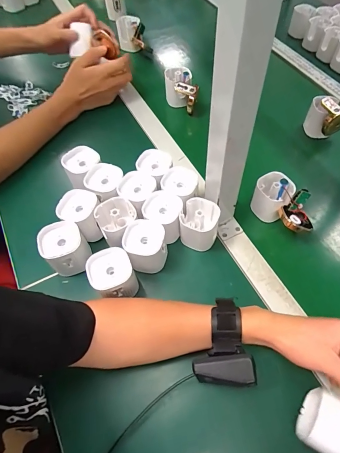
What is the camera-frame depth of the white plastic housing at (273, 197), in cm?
49.3
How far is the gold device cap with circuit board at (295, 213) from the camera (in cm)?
46.2
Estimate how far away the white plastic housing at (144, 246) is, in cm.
42.7
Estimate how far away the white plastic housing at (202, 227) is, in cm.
45.4
